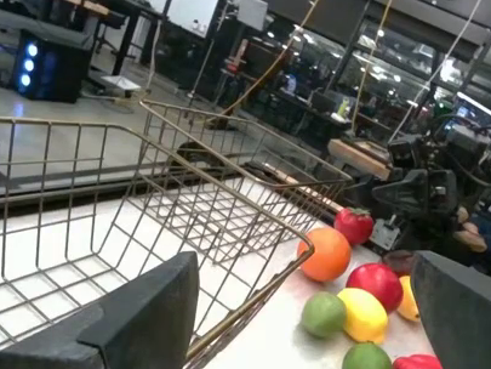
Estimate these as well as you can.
Which side of the photo is the orange fruit at (326, 265) on, right or left?

Right.

Which side of the orange fruit at (326, 265) do I put my fingers on to slide it closer to the gripper, right or left, in the camera view?

Right.

Which vertical line of a 3x3 composition grid lies closer to the yellow lemon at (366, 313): right or left?

Right.

